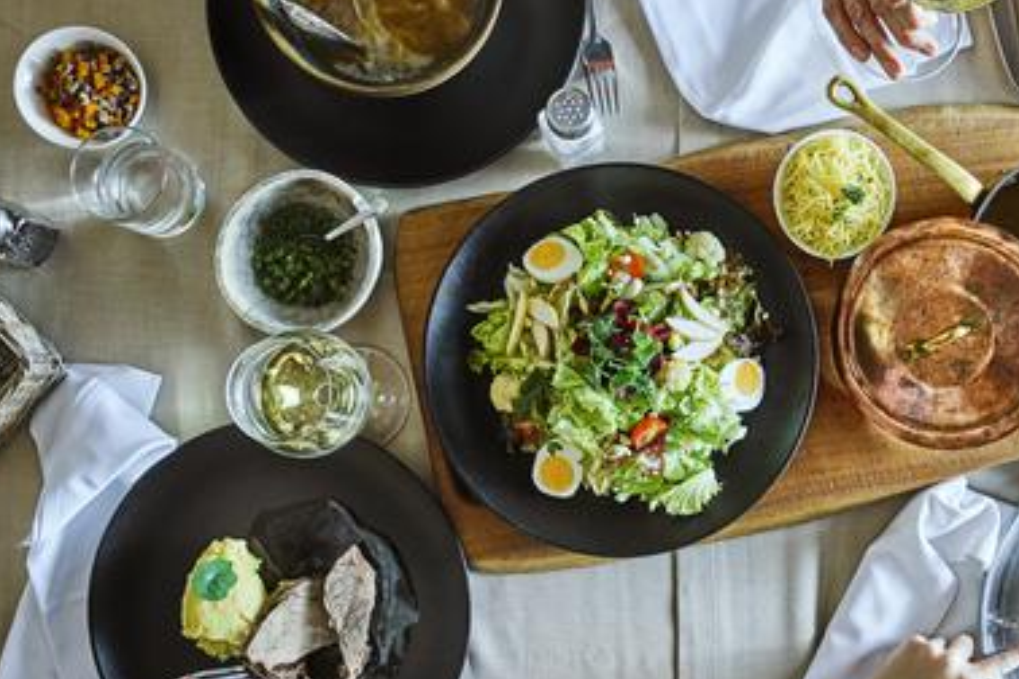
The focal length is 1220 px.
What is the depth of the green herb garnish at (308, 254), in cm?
125.0
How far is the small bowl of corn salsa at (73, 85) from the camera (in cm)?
126.6
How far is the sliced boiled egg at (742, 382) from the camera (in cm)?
119.0
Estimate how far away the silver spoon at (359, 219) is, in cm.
122.1
